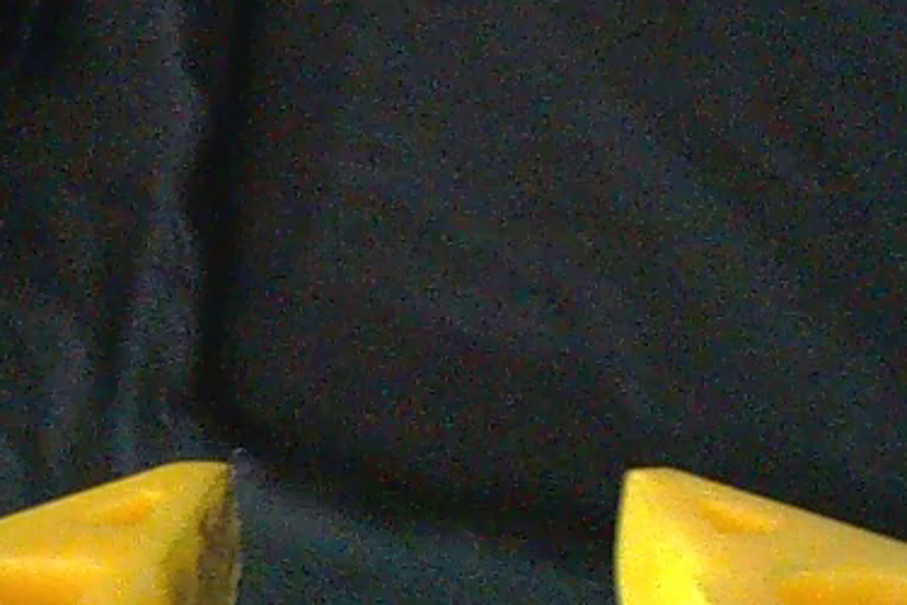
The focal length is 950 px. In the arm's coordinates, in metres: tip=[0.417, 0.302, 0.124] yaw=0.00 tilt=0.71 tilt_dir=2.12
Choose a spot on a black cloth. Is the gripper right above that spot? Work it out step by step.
Black cloth: pixel (465, 56)
Spot straight below the gripper: (639, 404)
Gap right in the picture ~ -0.036 m
Gap up in the picture ~ 0.073 m
Picture right, in the arm's axes = (cos(yaw), sin(yaw)) = (cos(0.00), sin(0.00)) = (1.000, 0.000)
Picture up, in the arm's axes = (-sin(yaw), cos(yaw)) = (0.000, 1.000)
Move = gap right * picture right + gap up * picture up = -0.036 * (1.000, 0.000) + 0.073 * (0.000, 1.000) = (-0.036, 0.073) m
New position = tip + move = (0.417, 0.302) + (-0.036, 0.073) = (0.381, 0.375) m
Distance to move = sqrt((-0.036)**2 + 0.073**2) = 0.081 m
Lined up (within 0.02 m)? 0.081 >= 0.02, so no
